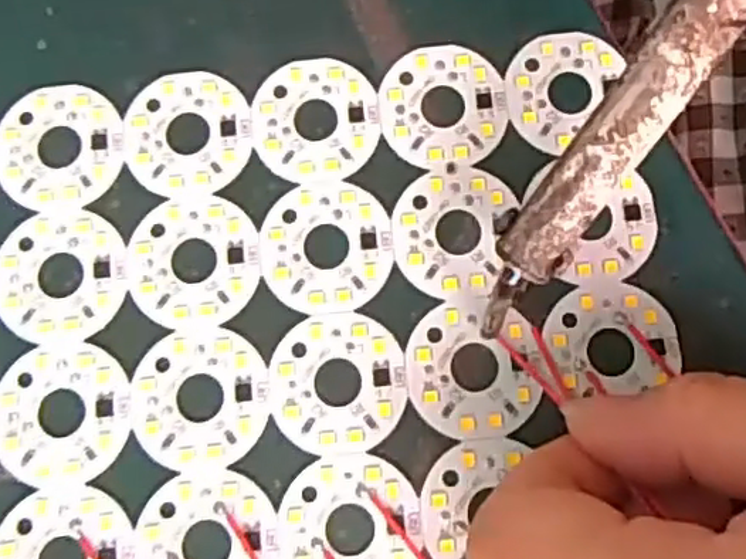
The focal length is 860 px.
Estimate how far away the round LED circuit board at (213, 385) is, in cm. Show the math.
Endpoints: (200, 330), (199, 472)
Real span ≈ 3.2 cm
Span in the image = √((200 - 199)² + (472 - 330)²) = 142 px
Depth = focal length · real span / span in the image = 860 · 3.2 / 142 = 19.4 cm
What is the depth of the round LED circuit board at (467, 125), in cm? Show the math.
Endpoints: (379, 107), (506, 107)
Real span ≈ 3.1 cm
Span in the image = 506 - 379 = 127 px
Depth = focal length · real span / span in the image = 860 · 3.1 / 127 = 21.0 cm
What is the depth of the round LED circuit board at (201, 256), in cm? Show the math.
Endpoints: (126, 265), (260, 265)
Real span ≈ 3.1 cm
Span in the image = 260 - 126 = 134 px
Depth = focal length · real span / span in the image = 860 · 3.1 / 134 = 19.9 cm
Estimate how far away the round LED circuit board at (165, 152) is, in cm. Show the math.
Endpoints: (124, 134), (250, 134)
Real span ≈ 3.0 cm
Span in the image = 250 - 124 = 126 px
Depth = focal length · real span / span in the image = 860 · 3.0 / 126 = 20.5 cm
